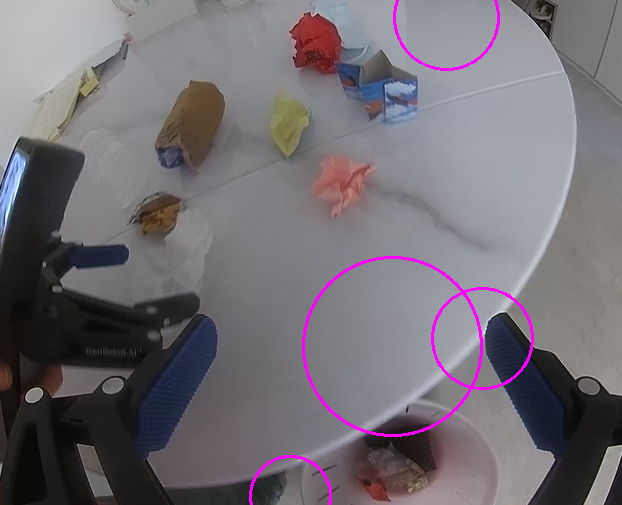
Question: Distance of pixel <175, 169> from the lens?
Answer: 33.3 cm

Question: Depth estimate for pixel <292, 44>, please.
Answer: 40.9 cm

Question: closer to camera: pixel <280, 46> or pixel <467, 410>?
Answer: pixel <280, 46>

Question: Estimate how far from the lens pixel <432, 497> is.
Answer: 43.3 cm

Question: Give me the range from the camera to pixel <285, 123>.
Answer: 29.2 cm

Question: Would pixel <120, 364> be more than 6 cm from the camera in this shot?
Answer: yes

